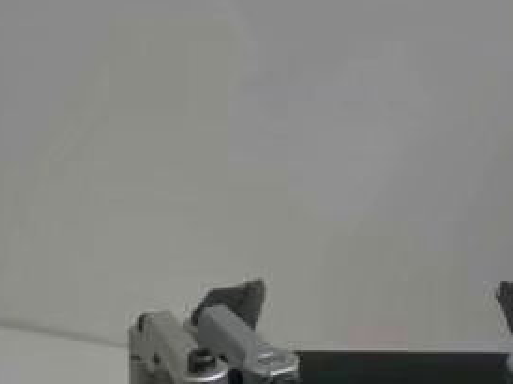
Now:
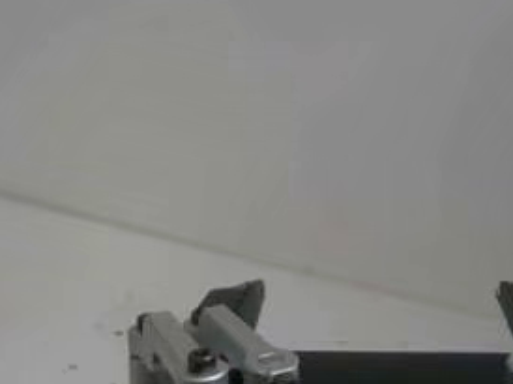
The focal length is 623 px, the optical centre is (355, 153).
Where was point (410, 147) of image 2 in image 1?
[412, 247]
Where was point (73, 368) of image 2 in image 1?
out of view
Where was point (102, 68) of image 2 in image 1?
[112, 195]
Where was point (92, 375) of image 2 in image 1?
out of view
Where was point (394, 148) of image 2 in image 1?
[396, 250]
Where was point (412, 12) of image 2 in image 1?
[403, 121]
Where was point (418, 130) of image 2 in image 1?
[418, 231]
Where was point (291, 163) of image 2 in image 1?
[299, 273]
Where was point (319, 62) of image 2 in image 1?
[319, 174]
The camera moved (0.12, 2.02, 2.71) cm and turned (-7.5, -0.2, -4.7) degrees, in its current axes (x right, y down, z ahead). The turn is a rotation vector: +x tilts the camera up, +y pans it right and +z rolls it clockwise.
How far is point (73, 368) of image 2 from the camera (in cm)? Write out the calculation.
In image 1: out of view, so can't triangulate
Estimated depth ≈ 38.0 cm
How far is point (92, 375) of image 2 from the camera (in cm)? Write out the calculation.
In image 1: out of view, so can't triangulate
Estimated depth ≈ 37.9 cm
